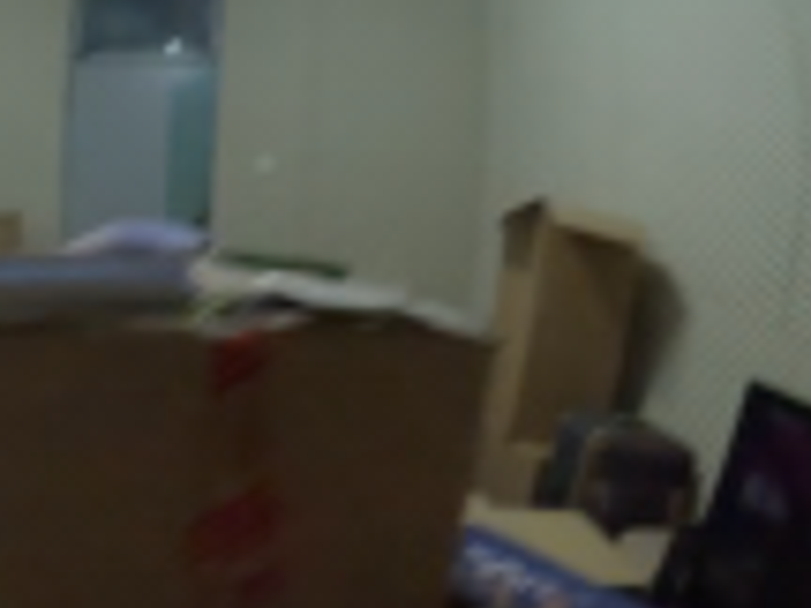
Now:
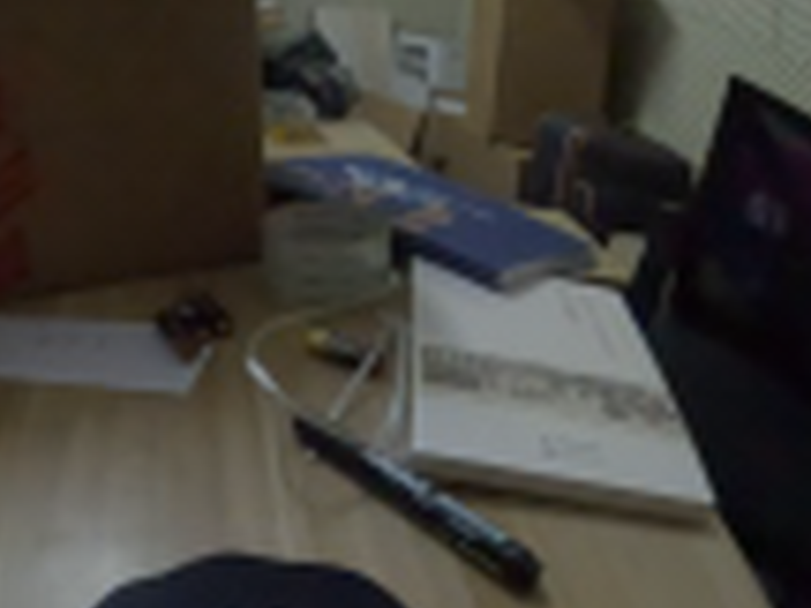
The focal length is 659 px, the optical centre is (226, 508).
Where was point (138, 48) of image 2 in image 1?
[391, 486]
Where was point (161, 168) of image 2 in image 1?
[381, 586]
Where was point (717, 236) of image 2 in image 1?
[727, 541]
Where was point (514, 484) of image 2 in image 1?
out of view
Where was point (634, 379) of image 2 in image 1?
out of view
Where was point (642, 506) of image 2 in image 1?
out of view
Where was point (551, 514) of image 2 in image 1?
out of view
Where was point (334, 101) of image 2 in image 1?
hidden
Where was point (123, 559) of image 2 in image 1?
out of view
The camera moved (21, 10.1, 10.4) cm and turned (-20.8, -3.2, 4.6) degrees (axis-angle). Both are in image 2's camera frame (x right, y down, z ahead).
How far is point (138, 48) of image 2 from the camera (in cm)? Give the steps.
Match in image 1: (391, 486)
Lens distortion: too large to triangulate
Estimated depth ≈ 36.2 cm
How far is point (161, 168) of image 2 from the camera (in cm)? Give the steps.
Match in image 1: (381, 586)
Lens distortion: too large to triangulate
Estimated depth ≈ 43.2 cm
